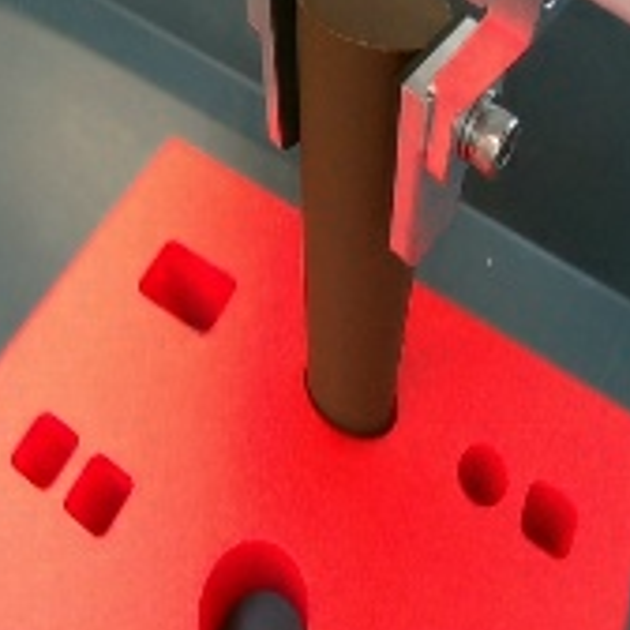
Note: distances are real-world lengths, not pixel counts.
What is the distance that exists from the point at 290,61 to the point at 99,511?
5.90 inches

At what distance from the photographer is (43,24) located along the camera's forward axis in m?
0.383

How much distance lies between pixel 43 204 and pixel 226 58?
0.128 metres

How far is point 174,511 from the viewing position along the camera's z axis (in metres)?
0.202

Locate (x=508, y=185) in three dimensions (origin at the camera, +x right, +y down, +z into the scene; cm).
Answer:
(10.4, -5.2, 31.1)

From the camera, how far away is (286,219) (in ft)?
0.846

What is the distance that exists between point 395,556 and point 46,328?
0.482 ft

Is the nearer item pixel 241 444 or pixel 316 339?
pixel 316 339

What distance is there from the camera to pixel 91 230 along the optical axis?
314 millimetres

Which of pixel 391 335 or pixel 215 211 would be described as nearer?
pixel 391 335

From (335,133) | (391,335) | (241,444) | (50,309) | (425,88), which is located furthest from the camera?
(50,309)

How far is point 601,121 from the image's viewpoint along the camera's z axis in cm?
27.0

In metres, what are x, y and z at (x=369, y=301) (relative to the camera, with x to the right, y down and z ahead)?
(0.016, -0.003, 0.169)

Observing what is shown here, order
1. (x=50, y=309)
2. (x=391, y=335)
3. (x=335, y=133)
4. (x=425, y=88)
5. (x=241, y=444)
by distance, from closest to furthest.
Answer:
(x=425, y=88) < (x=335, y=133) < (x=391, y=335) < (x=241, y=444) < (x=50, y=309)

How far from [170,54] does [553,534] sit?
0.305m

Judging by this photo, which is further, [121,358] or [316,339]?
[121,358]

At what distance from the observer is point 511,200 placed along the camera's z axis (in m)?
0.314

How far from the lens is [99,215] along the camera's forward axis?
0.319 meters

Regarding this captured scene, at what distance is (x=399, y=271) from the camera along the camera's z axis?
165 millimetres

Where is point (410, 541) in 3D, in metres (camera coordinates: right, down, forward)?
(0.033, 0.058, 0.201)

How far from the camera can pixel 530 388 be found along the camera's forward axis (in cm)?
22.8

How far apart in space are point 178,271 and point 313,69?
0.481 ft

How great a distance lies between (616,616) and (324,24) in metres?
0.172
